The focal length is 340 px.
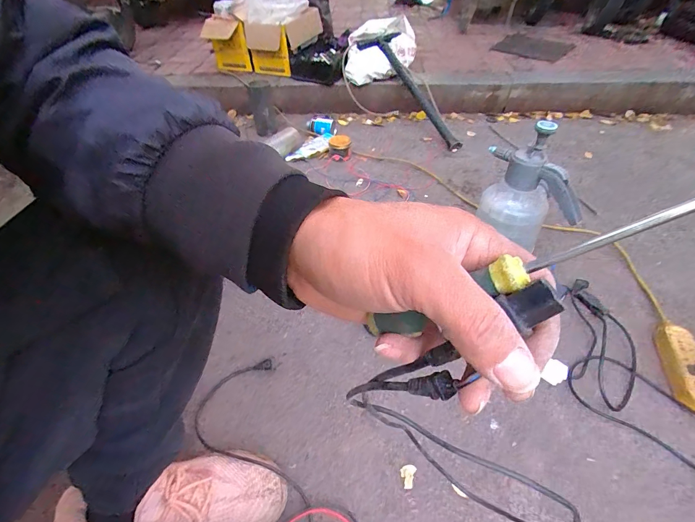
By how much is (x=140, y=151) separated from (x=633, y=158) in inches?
58.33

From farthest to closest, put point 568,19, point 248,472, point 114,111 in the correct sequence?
point 568,19 → point 248,472 → point 114,111

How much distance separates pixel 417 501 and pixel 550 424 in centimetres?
26.4

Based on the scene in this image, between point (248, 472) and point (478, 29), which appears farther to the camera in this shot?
point (478, 29)

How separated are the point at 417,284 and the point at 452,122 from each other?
66.25 inches

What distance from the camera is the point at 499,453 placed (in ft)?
1.845

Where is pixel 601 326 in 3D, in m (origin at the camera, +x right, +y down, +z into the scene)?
(0.526, 0.135, 0.712)

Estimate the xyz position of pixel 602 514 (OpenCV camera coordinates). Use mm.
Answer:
(369, 367, 497)

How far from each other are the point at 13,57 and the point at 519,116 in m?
1.689

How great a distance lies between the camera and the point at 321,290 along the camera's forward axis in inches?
6.68

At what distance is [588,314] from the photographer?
2.438 ft

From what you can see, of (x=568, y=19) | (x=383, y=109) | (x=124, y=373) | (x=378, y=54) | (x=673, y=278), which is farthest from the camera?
(x=568, y=19)

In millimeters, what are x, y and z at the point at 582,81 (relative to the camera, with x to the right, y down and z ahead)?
(990, -758, 1450)

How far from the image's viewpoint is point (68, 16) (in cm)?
21.5

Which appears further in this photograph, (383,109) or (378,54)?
(383,109)

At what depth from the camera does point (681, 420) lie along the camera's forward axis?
22.89 inches

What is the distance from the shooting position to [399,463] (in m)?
0.551

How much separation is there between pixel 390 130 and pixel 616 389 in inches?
47.64

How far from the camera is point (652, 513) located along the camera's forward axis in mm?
500

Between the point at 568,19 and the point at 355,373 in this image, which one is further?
the point at 568,19

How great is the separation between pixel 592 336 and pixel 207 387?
767 mm

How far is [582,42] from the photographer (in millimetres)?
1726

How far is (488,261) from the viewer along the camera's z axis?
0.539 feet
